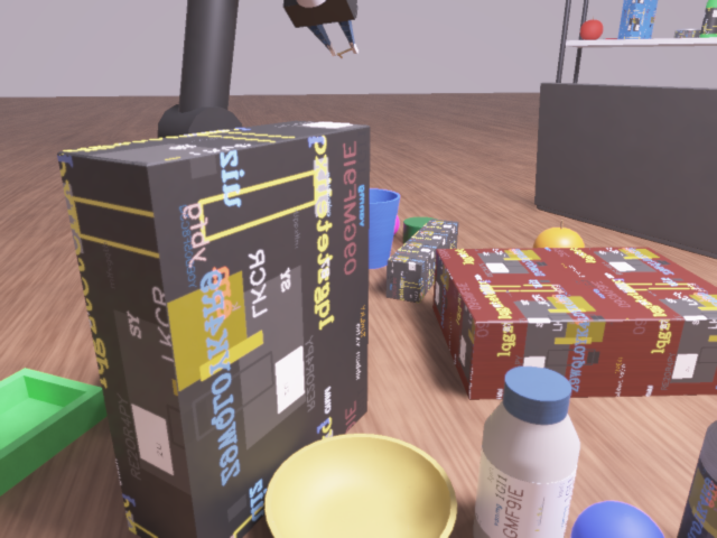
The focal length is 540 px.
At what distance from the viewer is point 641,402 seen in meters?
0.406

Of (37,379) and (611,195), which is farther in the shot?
(611,195)

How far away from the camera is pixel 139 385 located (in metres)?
0.242

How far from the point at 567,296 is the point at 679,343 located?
0.275 feet

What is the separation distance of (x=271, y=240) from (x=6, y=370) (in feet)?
1.067

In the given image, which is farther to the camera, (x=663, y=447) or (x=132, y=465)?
(x=663, y=447)

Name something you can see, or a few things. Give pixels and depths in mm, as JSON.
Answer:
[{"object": "laptop", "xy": [631, 160], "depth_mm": 773}, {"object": "box", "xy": [577, 319], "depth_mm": 389}]

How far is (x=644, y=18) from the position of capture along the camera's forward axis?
1.894 meters

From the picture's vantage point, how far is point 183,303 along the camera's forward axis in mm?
222

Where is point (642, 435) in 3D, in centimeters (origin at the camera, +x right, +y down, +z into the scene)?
(19.5, 11.4, 37.0)

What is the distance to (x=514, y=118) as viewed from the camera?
261.9cm

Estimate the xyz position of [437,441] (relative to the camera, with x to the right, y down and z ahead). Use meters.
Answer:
(0.053, 0.116, 0.364)

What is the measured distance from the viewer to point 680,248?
744 millimetres

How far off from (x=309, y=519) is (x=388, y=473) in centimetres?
5.4

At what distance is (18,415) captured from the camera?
38.5 cm

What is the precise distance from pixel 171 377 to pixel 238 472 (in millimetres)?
77

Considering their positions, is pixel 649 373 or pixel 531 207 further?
pixel 531 207

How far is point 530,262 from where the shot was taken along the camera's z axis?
50.1 cm
